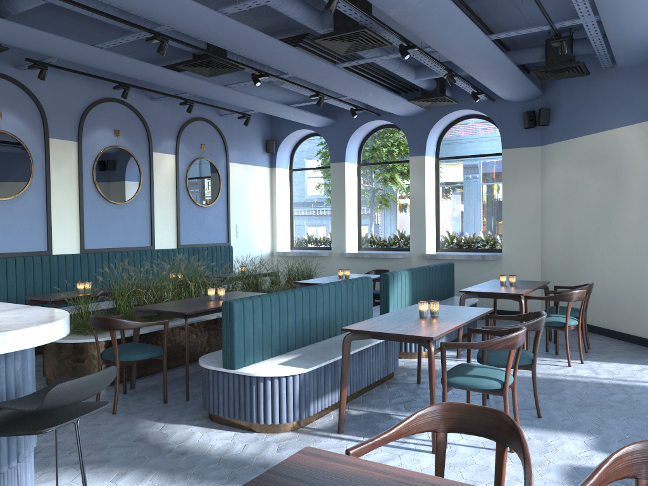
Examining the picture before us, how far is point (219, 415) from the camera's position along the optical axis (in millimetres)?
4170

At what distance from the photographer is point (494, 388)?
364 cm

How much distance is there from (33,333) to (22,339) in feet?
0.17

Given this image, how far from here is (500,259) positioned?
904 cm

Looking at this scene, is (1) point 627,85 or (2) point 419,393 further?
(1) point 627,85

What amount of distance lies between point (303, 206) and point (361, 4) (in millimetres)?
6244

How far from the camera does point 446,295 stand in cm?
781

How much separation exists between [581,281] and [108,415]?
20.8 ft

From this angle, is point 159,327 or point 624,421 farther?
point 159,327

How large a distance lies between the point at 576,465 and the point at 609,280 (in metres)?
4.49

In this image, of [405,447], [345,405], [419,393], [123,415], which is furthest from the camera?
[419,393]

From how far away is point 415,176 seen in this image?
9.77 meters

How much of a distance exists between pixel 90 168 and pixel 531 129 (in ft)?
21.6

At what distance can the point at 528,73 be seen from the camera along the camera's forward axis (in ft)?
28.5

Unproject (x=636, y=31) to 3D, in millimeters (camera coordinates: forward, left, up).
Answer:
(5564, -3102, 2099)

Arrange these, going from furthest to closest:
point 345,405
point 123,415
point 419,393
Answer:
1. point 419,393
2. point 123,415
3. point 345,405

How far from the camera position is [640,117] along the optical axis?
22.1 ft

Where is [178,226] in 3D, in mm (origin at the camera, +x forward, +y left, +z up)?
(9239, 2391, 276)

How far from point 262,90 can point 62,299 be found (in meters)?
5.42

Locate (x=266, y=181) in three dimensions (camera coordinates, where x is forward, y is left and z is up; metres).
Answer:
(11.26, 1.16, 1.24)

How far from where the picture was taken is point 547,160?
8517mm

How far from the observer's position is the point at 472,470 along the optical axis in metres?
3.38

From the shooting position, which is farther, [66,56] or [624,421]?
[66,56]
